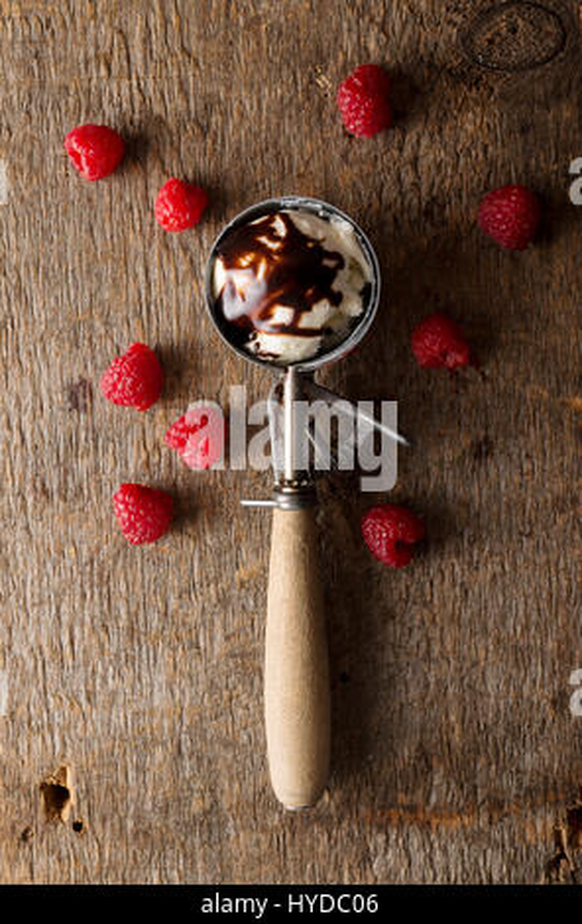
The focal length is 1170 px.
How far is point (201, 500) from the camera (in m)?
0.436
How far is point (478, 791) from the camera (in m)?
0.434
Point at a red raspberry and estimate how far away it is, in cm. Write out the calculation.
Location: (366, 101)
Endpoints: (364, 136), (366, 65)
Size in pixels = √((366 − 364)² + (136 − 65)²) = 71 px
Real size ≈ 2.5 cm
Distance = focal length × real size / size in pixels = 1170 × 2.5 / 71 = 41.2 cm
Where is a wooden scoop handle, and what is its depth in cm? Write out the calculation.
Location: (297, 665)
Endpoints: (293, 512), (301, 807)
Size in pixels = √((301 − 293)² + (807 − 512)²) = 295 px
Real size ≈ 10.2 cm
Distance = focal length × real size / size in pixels = 1170 × 10.2 / 295 = 40.5 cm
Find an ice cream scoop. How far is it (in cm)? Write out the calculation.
Location: (295, 333)
Endpoints: (290, 197), (295, 805)
Size in pixels = √((295 − 290)² + (805 − 197)²) = 608 px
Real size ≈ 20.9 cm
Distance = focal length × real size / size in pixels = 1170 × 20.9 / 608 = 40.2 cm
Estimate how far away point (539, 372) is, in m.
0.430
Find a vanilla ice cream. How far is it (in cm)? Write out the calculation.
Location: (290, 284)
Endpoints: (219, 315), (362, 252)
Size in pixels = √((362 − 219)² + (315 − 252)²) = 156 px
Real size ≈ 5.3 cm
Distance = focal length × real size / size in pixels = 1170 × 5.3 / 156 = 39.8 cm
